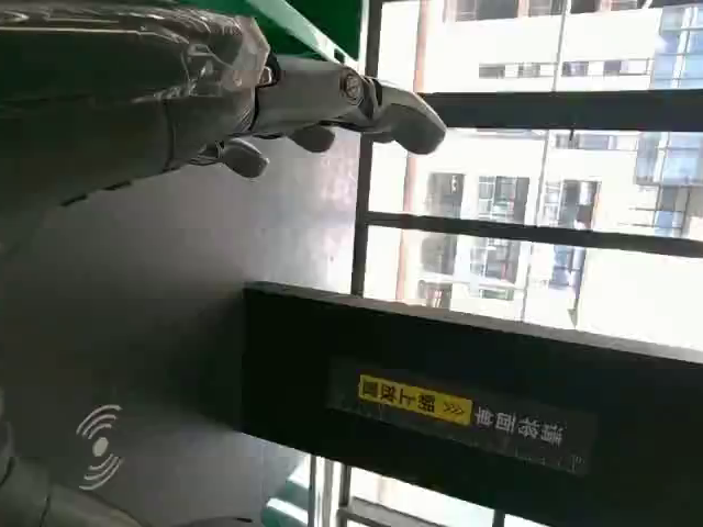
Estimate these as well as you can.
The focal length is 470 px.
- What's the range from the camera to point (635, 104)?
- 193.7 centimeters.
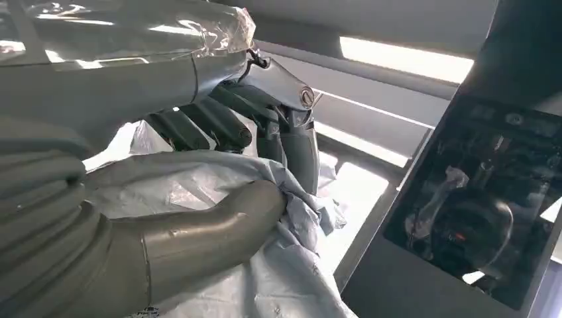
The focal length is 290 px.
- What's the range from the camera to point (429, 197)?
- 34.8 centimeters.
